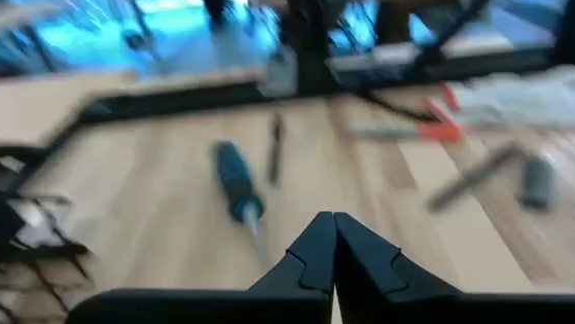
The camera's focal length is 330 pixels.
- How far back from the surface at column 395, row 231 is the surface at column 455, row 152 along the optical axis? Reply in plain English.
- The extra depth of the surface at column 455, row 152 over the surface at column 395, row 231 is 7 cm.
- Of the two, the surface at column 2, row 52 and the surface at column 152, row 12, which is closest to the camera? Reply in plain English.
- Of the two, the surface at column 2, row 52 and the surface at column 152, row 12, the one nearest the camera is the surface at column 2, row 52.
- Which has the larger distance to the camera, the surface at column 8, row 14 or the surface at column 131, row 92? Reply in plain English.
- Comparing the surface at column 8, row 14 with the surface at column 131, row 92, the object at greater depth is the surface at column 8, row 14.
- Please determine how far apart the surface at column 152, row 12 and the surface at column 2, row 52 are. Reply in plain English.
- Going straight from the surface at column 152, row 12 to the surface at column 2, row 52 covers 158 cm.
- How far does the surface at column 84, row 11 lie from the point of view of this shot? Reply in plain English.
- The surface at column 84, row 11 is at a depth of 399 cm.
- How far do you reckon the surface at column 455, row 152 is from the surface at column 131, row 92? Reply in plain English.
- The surface at column 455, row 152 and the surface at column 131, row 92 sit about 51 cm from each other.
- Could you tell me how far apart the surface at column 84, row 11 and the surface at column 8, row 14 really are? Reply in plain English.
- Between the surface at column 84, row 11 and the surface at column 8, row 14, the distance is 145 cm.
